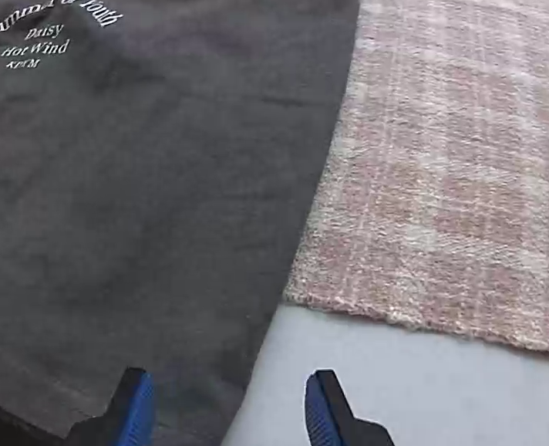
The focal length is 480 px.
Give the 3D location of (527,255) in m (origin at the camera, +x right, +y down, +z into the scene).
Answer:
(0.104, 0.011, 0.175)

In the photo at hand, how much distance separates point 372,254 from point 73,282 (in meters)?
0.117

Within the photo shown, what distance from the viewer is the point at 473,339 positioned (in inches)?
6.21

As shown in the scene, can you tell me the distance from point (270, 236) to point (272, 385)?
58 mm

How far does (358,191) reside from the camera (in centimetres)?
19.5

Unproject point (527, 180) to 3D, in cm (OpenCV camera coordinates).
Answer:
(11.6, -2.1, 19.5)

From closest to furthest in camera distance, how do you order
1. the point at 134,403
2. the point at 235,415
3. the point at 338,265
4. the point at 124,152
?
the point at 134,403, the point at 235,415, the point at 338,265, the point at 124,152

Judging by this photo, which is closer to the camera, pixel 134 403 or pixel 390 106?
pixel 134 403

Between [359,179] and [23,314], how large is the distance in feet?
0.487

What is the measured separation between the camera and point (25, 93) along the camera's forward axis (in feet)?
0.814

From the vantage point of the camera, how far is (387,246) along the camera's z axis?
0.180 m

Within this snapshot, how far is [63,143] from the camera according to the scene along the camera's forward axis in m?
0.222

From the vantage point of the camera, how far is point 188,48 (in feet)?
0.838

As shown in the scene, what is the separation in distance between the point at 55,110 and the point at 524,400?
0.854 ft

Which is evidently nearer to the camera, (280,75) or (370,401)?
(370,401)

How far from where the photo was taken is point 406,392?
14.9 cm

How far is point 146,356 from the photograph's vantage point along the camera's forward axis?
157 mm

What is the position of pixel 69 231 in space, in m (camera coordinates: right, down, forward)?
(-0.086, 0.003, 0.188)

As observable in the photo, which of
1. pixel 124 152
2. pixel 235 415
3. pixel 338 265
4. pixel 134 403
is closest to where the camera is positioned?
pixel 134 403

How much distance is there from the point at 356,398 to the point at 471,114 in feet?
0.489

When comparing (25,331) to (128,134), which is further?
(128,134)

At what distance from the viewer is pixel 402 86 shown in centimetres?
23.0

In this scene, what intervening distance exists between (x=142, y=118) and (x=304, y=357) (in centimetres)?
14.1
